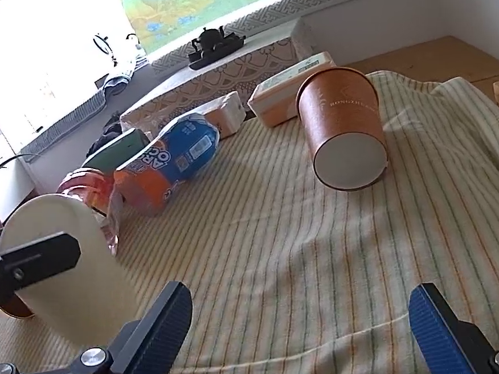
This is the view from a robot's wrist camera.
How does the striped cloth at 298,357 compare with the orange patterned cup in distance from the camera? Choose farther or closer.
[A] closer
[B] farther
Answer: [A] closer
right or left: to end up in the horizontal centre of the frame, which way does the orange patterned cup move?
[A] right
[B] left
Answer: [B] left
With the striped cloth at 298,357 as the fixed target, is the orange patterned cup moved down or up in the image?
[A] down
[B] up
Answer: [A] down
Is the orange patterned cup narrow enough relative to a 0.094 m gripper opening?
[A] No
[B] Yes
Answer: [B] Yes
